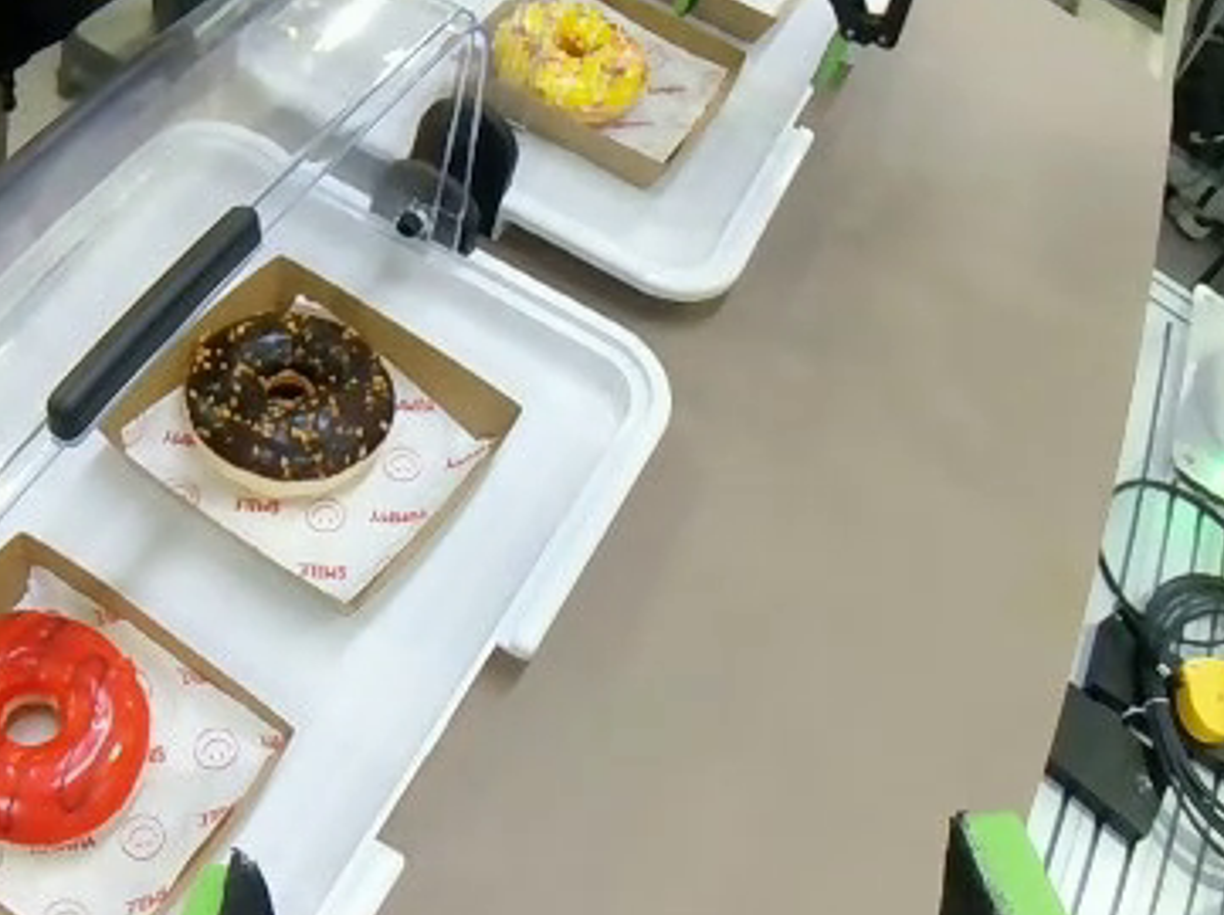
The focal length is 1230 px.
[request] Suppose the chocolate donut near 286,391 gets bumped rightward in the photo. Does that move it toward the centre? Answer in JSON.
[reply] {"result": "yes"}
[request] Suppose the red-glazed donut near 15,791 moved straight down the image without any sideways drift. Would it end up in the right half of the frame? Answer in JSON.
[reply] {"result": "no"}
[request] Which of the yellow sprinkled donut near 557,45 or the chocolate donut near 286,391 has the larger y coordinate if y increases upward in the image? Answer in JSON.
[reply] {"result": "the yellow sprinkled donut"}
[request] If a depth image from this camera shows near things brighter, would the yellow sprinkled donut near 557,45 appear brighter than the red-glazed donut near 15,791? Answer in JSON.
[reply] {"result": "no"}
